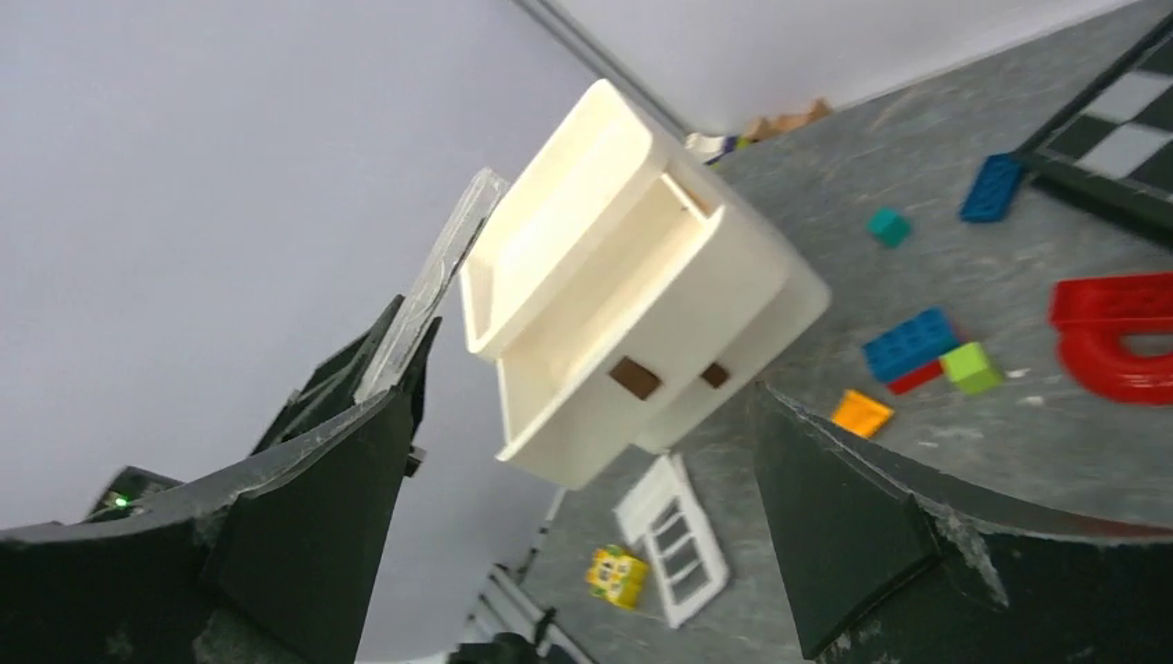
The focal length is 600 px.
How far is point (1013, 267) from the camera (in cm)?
46.1
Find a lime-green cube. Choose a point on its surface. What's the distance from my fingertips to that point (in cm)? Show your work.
Where the fingertips would meet: at (577, 401), depth ~ 15.0 cm
Lime-green cube: at (971, 372), depth ~ 41.9 cm
Ahead = object depth - fingertip depth = 41.9 - 15.0 = 26.9 cm
Right of the fingertips ~ 27.6 cm
Down from the fingertips ~ 1.1 cm
Distance = sqrt(ahead**2 + right**2 + down**2) = sqrt(26.9**2 + 27.6**2 + 1.1**2) = 38.6 cm
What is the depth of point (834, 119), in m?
0.74
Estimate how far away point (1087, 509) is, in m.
0.35
